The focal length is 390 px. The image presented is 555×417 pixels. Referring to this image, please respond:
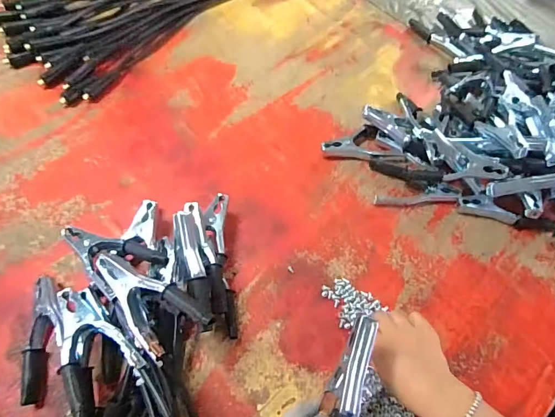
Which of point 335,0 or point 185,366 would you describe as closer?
point 185,366

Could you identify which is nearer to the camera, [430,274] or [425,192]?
[430,274]

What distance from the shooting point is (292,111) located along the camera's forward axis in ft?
2.36

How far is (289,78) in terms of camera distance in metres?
0.76

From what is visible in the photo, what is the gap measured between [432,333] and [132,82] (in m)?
0.66

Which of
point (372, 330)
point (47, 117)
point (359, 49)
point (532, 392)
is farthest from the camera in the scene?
point (359, 49)

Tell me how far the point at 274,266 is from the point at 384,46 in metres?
0.55

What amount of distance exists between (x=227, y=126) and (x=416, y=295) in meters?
0.42

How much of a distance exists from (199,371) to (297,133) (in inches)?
16.24

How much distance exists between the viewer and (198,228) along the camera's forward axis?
513 mm

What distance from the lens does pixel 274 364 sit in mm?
497

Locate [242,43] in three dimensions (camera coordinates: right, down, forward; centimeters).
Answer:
(-7.0, -33.3, 79.6)

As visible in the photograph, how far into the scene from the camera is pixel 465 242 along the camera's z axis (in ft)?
1.92

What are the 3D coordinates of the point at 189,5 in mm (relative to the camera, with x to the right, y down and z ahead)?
(-193, -448, 877)

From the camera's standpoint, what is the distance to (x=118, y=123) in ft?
2.27

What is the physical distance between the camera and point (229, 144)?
2.219 ft

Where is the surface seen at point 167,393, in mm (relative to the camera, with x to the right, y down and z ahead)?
(-116, 196, 423)

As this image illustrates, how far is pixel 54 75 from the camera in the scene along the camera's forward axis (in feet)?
2.40

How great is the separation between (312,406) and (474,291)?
0.977 feet

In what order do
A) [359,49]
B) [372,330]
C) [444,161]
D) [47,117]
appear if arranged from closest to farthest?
1. [372,330]
2. [444,161]
3. [47,117]
4. [359,49]

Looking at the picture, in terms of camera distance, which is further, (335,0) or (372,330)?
(335,0)

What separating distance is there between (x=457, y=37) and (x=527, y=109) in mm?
253

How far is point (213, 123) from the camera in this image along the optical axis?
696 millimetres
